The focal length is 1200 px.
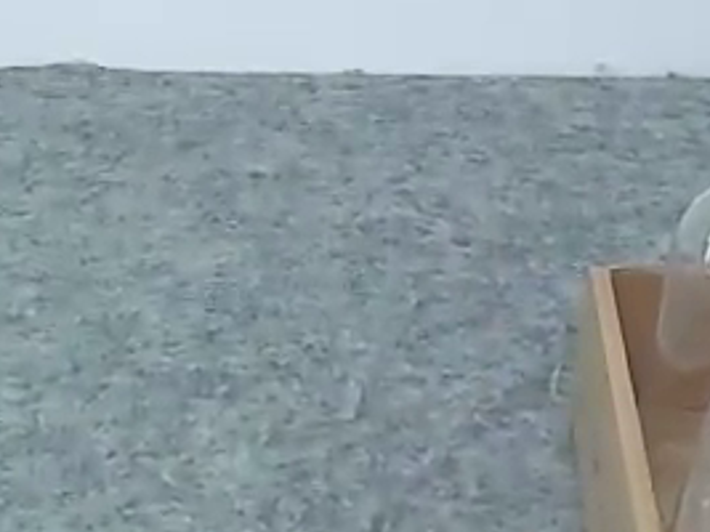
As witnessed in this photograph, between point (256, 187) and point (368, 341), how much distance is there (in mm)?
98

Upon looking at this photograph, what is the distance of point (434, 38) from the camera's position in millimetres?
534

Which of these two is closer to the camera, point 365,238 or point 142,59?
point 365,238

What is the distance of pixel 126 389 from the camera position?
14.75 inches

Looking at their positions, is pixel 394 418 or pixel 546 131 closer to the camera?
pixel 394 418

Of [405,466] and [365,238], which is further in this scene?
[365,238]

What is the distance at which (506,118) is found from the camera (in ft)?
1.670

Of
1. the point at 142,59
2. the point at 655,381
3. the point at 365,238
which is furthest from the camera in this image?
the point at 142,59

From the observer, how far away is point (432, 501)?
338 mm

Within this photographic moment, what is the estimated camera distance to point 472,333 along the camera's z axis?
0.398 meters

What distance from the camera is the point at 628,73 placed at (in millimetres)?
542

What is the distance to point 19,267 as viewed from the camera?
0.424 metres

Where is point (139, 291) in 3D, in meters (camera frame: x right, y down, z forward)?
(-0.073, 0.009, 0.414)

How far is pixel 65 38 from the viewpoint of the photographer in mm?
533

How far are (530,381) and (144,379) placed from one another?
12.2cm

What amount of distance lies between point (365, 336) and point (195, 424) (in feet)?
0.218

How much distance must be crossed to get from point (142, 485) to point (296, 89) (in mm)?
231

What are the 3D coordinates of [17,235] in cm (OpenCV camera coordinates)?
(-11.9, -1.0, 43.8)

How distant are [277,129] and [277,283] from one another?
0.330ft

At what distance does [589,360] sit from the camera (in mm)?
336

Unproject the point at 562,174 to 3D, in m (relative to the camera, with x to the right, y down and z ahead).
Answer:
(0.082, -0.036, 0.477)

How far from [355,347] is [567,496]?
0.091m

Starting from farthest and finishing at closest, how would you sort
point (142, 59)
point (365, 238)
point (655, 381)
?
point (142, 59) → point (365, 238) → point (655, 381)
